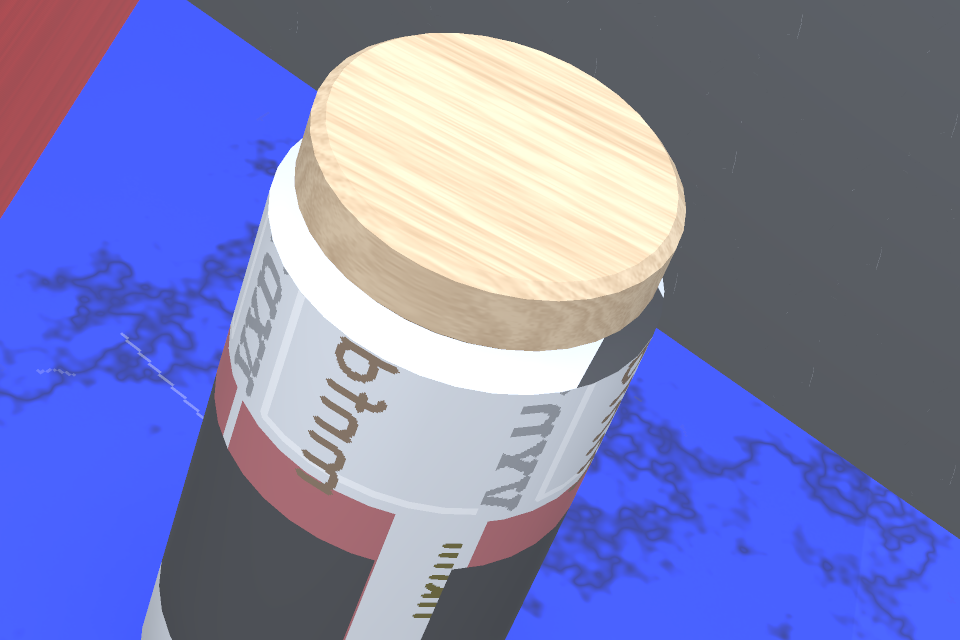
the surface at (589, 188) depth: 33.6 cm
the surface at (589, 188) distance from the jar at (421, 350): 3.8 cm
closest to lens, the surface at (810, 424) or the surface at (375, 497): The surface at (375, 497)
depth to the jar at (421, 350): 32.6 cm
